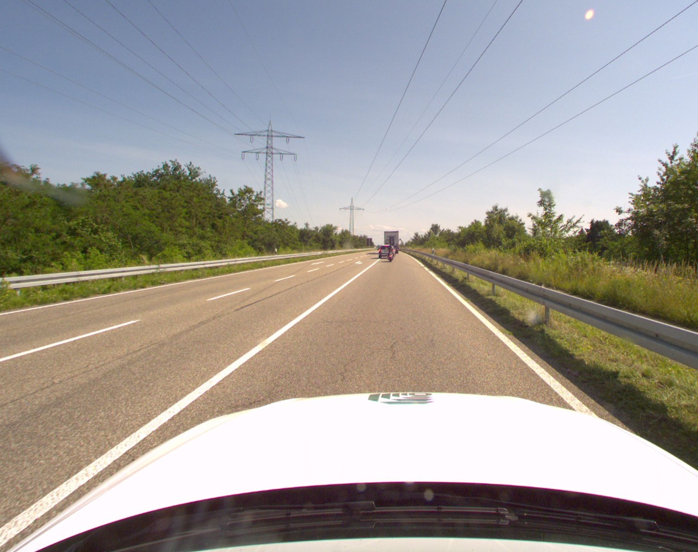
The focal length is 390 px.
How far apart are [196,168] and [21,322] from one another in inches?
1667

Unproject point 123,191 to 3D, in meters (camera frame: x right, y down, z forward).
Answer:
(-18.64, -7.17, 34.95)

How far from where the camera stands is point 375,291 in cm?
1266

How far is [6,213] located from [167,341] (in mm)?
18949

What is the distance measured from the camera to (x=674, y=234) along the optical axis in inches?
701

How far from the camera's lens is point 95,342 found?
6.93m

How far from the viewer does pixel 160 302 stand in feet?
37.8

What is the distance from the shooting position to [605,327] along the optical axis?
4.47m

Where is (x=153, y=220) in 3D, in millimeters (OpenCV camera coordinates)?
(-14772, -4364, 31822)

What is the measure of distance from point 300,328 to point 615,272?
1045 centimetres

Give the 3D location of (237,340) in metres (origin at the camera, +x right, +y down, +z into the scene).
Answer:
(-1.74, 0.99, 6.63)

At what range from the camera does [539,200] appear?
22895mm

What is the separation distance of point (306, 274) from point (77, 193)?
17.3 meters

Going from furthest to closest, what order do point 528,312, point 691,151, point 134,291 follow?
1. point 691,151
2. point 134,291
3. point 528,312

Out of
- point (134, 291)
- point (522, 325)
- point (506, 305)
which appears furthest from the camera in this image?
point (134, 291)

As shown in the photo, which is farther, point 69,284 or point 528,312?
point 69,284

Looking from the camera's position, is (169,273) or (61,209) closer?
(169,273)

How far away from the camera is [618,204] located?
707 inches

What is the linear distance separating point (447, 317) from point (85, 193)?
27549mm

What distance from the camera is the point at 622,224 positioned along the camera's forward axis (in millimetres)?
17954

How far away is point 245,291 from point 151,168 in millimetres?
38075

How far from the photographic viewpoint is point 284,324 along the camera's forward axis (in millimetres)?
7746

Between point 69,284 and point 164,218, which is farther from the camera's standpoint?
point 164,218
